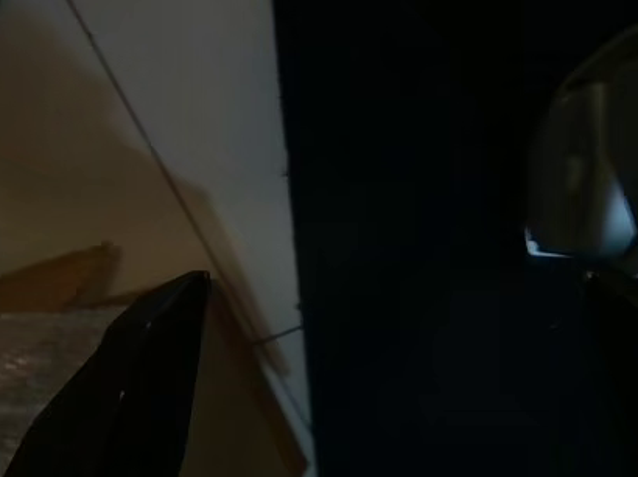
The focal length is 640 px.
nearer item, the spot at 78,421 vs the spot at 206,233	the spot at 78,421
the spot at 313,286 camera depth	677mm
the spot at 147,134 depth	668mm
